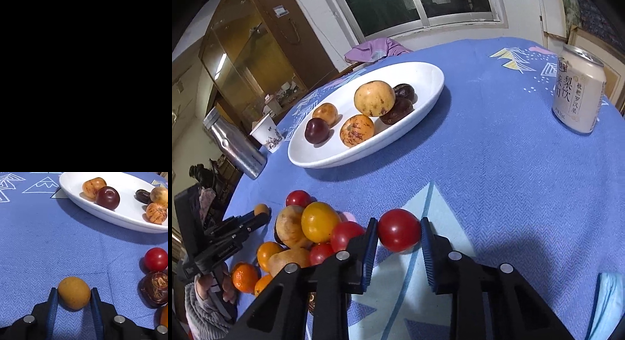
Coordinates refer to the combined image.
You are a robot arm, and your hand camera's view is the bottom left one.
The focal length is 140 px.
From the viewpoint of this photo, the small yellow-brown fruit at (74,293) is 4 in away.
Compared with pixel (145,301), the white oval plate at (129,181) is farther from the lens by 7 in.
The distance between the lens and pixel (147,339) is 3 in.
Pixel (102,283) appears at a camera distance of 6 in.
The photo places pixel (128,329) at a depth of 3 in.
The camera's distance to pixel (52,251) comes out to 6 in.
